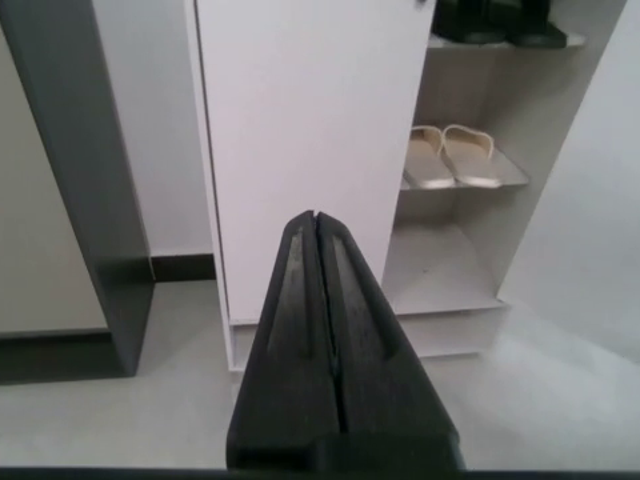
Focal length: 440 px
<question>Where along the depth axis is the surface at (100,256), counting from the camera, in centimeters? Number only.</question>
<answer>58.5</answer>
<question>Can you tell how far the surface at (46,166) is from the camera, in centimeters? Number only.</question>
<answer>46.1</answer>
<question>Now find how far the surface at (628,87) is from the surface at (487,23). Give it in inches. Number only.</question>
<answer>6.6</answer>
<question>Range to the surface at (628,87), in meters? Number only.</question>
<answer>0.509</answer>
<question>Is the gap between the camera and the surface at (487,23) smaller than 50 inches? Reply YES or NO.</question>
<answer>YES</answer>
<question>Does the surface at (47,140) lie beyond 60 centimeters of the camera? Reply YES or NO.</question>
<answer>NO</answer>
